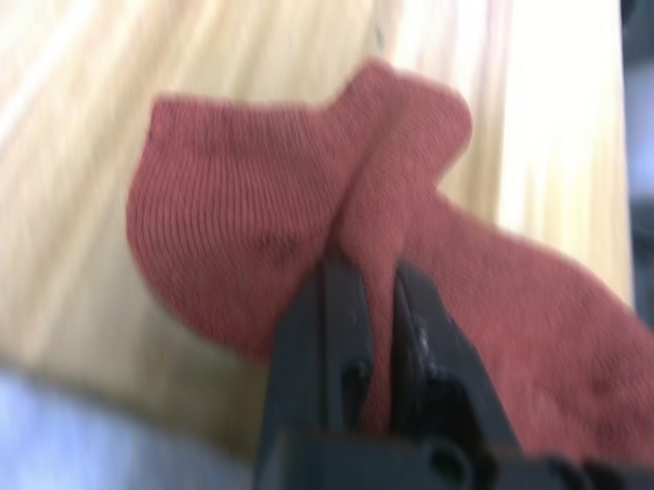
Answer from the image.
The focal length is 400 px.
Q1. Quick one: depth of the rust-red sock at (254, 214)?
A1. 3.9 inches

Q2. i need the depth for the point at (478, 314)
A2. 4.0 inches

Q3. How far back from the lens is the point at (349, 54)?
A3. 5.9 inches

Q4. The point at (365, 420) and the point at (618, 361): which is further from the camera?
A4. the point at (618, 361)

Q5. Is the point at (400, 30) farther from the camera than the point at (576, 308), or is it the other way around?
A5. the point at (400, 30)

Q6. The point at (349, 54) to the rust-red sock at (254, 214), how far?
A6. 3.4 inches

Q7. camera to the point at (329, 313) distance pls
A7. 2.7 inches

